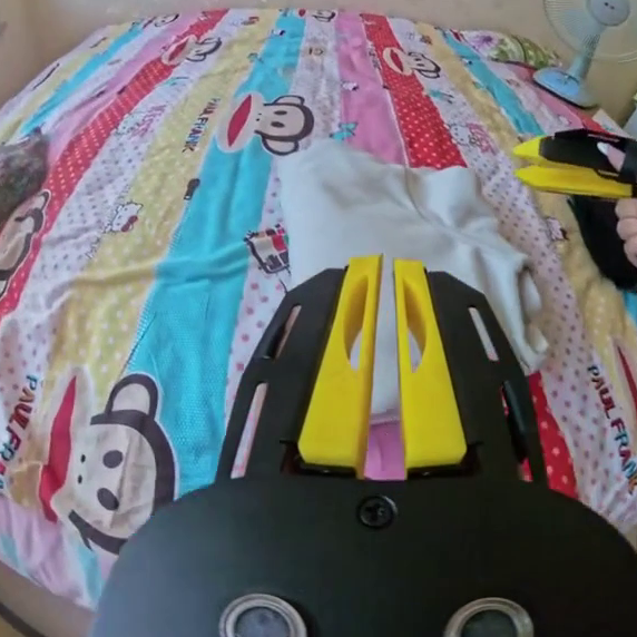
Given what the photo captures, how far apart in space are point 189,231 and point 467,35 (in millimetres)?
1449

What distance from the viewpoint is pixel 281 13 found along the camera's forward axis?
90.5 cm

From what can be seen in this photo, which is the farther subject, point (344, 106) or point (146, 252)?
point (344, 106)

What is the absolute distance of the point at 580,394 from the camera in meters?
0.307

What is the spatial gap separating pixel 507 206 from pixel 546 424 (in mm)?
382

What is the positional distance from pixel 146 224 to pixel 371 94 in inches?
23.36

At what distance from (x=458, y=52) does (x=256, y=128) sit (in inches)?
37.42

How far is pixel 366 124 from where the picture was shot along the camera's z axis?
0.572m

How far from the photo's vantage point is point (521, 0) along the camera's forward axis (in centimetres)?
72.1

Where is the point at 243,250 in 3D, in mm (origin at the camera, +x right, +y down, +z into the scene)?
(-106, -91, 427)

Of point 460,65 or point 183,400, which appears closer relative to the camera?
point 183,400

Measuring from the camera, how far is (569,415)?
296mm

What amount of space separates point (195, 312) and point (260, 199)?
206 millimetres

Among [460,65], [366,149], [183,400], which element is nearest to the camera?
[183,400]

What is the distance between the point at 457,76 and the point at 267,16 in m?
0.821

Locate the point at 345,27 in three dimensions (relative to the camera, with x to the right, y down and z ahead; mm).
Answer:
(41, -1097, 870)

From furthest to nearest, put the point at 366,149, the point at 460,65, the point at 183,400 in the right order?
the point at 460,65
the point at 366,149
the point at 183,400

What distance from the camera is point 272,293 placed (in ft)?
1.325

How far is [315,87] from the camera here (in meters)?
0.639

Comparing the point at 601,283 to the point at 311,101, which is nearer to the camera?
the point at 601,283

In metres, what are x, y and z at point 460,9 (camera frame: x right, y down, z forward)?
(0.563, -1.381, 0.856)

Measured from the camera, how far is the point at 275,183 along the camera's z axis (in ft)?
1.617

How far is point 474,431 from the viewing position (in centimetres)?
6.4
